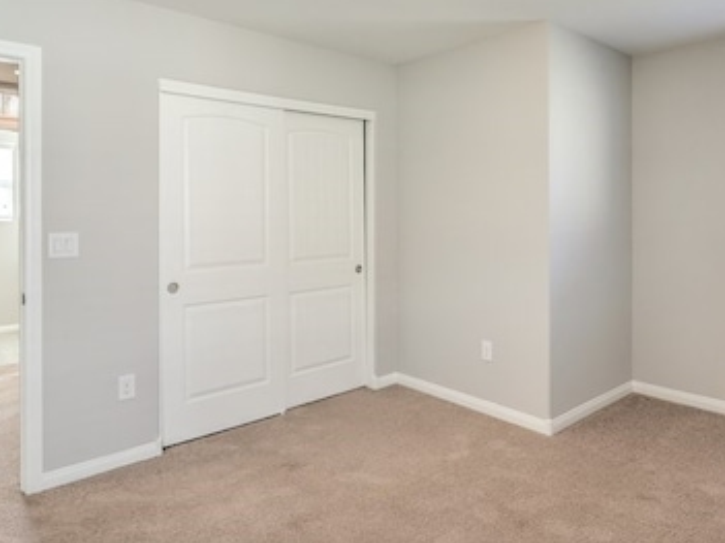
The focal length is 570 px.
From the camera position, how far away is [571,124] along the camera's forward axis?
3383 millimetres

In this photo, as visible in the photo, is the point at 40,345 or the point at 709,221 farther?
the point at 709,221

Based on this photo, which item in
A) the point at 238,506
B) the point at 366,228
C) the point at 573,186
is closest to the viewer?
the point at 238,506

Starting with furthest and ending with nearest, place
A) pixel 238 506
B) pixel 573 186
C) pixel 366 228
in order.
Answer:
pixel 366 228 → pixel 573 186 → pixel 238 506

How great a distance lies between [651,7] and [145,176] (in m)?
2.93

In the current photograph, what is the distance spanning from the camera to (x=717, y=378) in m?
3.59

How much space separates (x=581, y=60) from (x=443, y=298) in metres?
1.84

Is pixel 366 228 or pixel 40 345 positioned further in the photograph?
pixel 366 228

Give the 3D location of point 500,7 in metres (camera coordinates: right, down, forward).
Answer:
(0.77, -1.46, 2.99)

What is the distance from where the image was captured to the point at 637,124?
384cm

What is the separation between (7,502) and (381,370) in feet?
7.63

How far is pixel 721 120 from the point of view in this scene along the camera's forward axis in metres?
3.39

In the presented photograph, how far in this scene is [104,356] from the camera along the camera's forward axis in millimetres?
3158

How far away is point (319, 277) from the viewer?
4.10 meters

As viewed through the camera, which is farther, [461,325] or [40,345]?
[461,325]

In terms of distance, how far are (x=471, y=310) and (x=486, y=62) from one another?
5.39 feet

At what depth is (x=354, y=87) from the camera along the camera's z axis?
4064 mm

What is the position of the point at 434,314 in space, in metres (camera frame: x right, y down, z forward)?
(0.54, 0.30, 4.15)

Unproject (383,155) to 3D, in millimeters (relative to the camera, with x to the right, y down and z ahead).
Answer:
(172, -884, 4285)

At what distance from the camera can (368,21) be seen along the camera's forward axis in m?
3.28

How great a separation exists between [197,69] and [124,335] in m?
1.54

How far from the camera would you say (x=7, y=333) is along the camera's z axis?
22.1ft

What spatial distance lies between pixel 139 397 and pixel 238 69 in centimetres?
197
